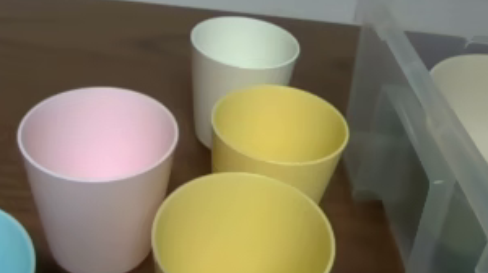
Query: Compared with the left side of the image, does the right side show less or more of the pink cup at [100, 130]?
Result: less
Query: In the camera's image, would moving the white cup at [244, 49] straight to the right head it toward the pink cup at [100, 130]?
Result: no
